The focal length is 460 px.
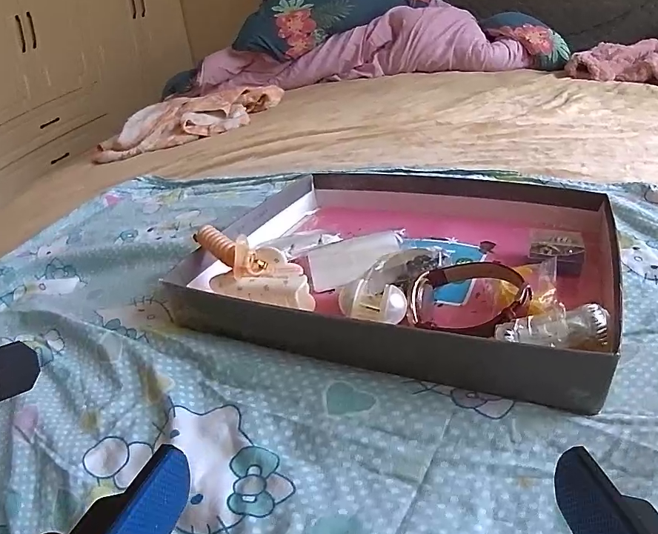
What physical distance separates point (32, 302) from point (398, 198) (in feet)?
1.33

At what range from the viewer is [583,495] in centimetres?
8.2

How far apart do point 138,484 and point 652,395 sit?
0.24 meters

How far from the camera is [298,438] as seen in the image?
0.748 feet

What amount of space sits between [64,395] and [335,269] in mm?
229

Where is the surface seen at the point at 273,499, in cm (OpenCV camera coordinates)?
(-2.9, 11.0, 19.7)

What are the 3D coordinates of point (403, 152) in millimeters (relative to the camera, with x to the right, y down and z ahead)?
(104, -167, 635)

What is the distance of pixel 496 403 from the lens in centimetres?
21.9

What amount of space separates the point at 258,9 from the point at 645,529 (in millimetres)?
1683

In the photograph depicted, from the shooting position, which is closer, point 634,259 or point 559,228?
point 634,259

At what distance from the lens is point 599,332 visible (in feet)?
0.68

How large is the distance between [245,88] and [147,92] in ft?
5.58

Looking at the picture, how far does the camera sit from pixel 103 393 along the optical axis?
28.1cm

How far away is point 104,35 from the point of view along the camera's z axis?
2177 millimetres

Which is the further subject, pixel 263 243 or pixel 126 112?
pixel 126 112

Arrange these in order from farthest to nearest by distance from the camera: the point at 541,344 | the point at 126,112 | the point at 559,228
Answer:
the point at 126,112 → the point at 559,228 → the point at 541,344

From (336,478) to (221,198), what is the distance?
1.477 ft

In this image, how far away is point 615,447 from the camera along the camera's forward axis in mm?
177

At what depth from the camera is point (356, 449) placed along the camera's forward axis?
0.706 feet

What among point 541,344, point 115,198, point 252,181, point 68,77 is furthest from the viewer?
point 68,77

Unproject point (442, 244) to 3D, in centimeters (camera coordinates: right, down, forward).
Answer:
(9.4, -2.0, 37.0)

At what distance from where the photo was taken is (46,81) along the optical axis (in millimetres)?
1920

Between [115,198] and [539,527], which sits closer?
[539,527]
